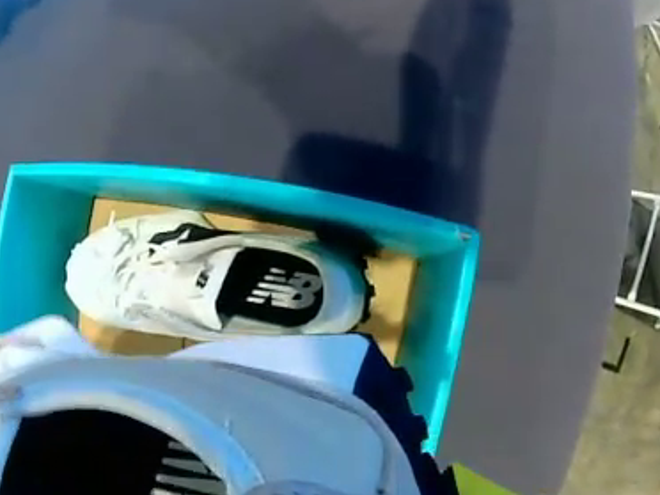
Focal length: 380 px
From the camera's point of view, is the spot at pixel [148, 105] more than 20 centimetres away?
Yep
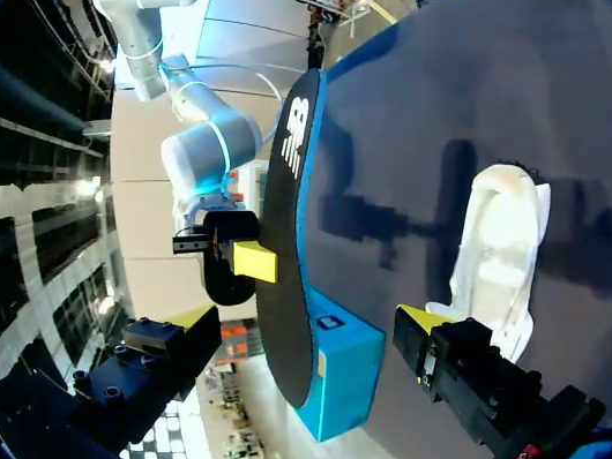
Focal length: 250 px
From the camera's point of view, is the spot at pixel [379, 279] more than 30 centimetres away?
Yep
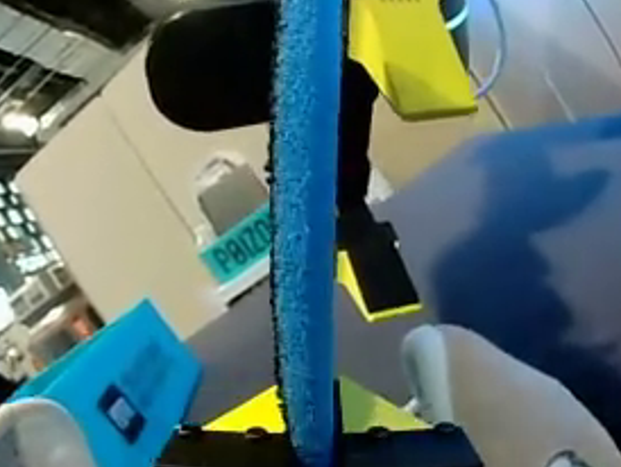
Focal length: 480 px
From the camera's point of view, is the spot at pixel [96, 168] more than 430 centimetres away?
Nope
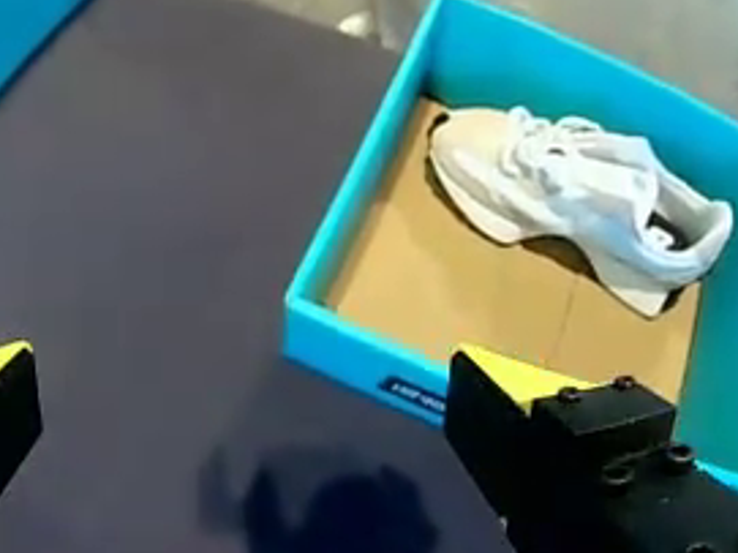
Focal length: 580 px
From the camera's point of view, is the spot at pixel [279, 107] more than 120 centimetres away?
Nope
